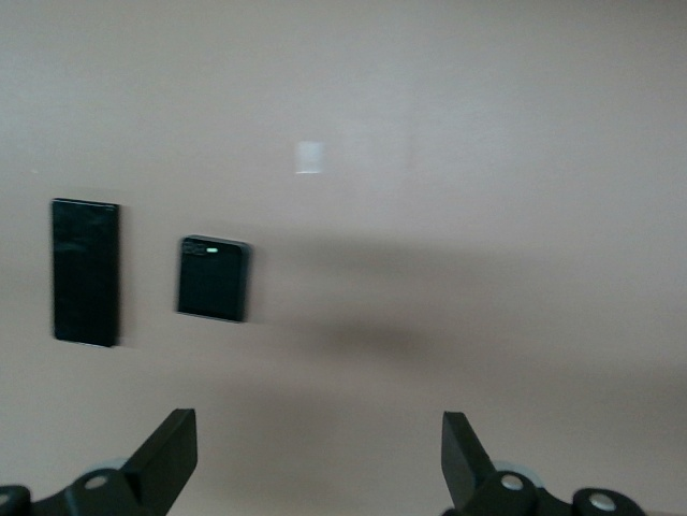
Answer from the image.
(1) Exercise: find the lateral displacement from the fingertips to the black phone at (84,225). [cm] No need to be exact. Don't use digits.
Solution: Left twenty-seven centimetres
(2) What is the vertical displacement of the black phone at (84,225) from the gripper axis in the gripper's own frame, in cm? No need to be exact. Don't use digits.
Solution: Up eight centimetres
